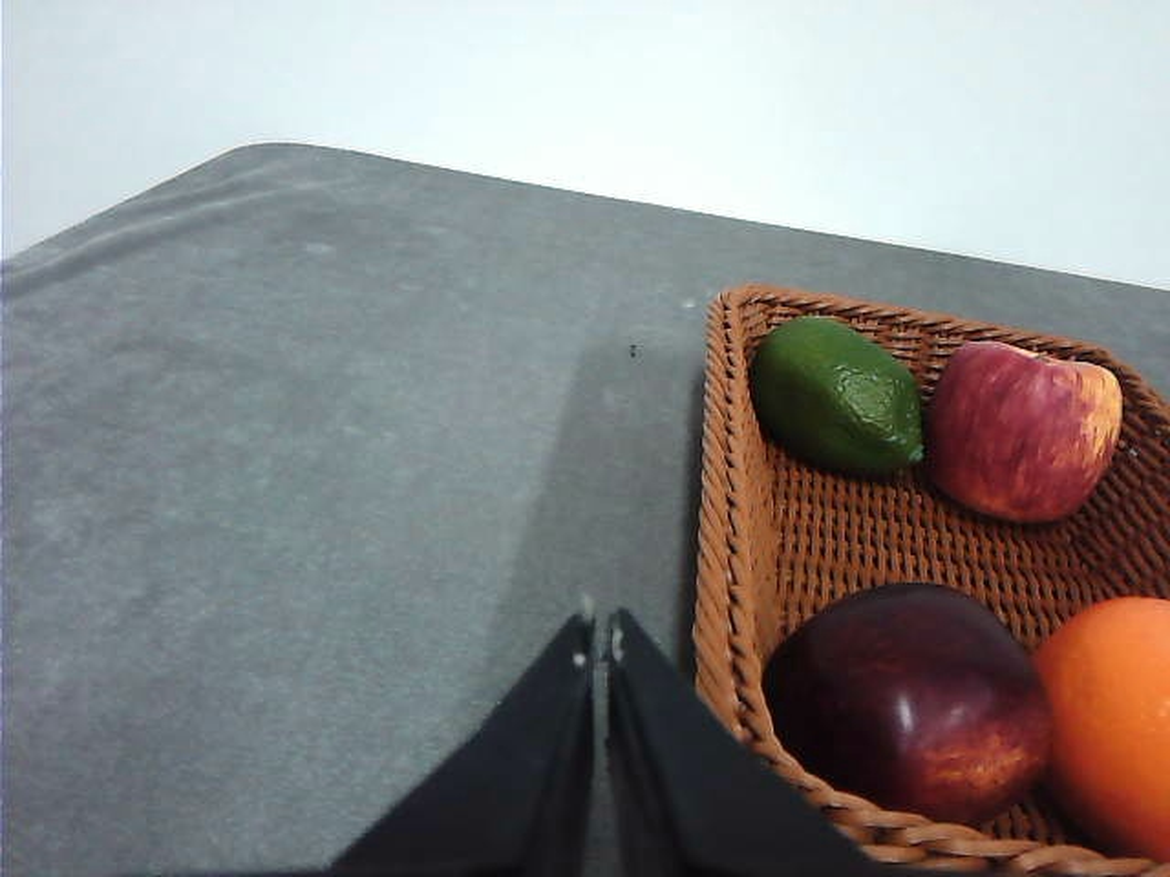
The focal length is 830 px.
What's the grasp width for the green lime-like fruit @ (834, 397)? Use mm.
~58 millimetres

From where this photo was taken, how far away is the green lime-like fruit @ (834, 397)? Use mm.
~342 millimetres

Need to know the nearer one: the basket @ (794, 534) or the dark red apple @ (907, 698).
the dark red apple

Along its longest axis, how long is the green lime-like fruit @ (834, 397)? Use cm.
~8.1 centimetres

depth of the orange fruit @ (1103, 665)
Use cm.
~21.4 centimetres

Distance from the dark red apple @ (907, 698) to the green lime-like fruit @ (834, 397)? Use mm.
~169 millimetres

